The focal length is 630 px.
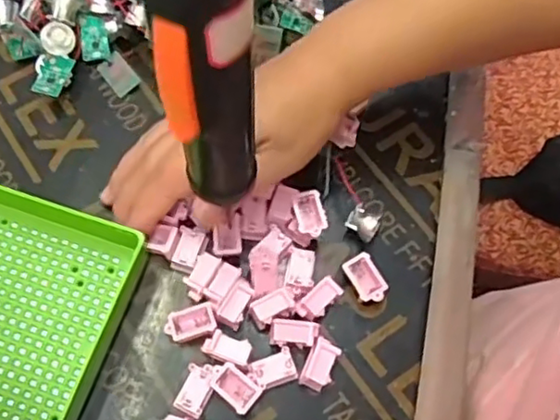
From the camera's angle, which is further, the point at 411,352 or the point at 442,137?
the point at 442,137

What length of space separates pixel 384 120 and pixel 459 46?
0.085m

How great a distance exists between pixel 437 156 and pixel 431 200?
0.033m

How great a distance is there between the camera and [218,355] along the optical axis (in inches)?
14.61

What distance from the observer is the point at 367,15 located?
0.379 meters

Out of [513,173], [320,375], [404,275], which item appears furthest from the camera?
[513,173]

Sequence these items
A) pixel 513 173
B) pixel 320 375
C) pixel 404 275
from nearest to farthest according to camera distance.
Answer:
pixel 320 375, pixel 404 275, pixel 513 173

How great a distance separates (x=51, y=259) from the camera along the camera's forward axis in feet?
1.291

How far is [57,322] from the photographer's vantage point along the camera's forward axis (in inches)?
14.88

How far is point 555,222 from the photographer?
727mm

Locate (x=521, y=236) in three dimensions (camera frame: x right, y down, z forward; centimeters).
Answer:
(27.1, 3.0, 72.1)

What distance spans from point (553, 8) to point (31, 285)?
0.355 meters

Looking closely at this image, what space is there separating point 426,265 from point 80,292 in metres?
0.221

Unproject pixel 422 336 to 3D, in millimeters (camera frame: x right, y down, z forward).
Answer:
(89, 79, 398)

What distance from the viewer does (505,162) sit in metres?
0.756

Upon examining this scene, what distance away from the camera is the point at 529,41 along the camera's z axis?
0.394m

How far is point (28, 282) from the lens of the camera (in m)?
0.387

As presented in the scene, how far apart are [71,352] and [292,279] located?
14.0 centimetres

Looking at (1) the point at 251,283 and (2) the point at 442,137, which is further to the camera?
(2) the point at 442,137

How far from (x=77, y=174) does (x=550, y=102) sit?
60.9 centimetres

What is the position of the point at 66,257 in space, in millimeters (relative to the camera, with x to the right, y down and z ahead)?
(-135, 30, 394)

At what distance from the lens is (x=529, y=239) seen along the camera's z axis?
2.367 ft

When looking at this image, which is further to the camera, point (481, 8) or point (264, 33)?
point (264, 33)
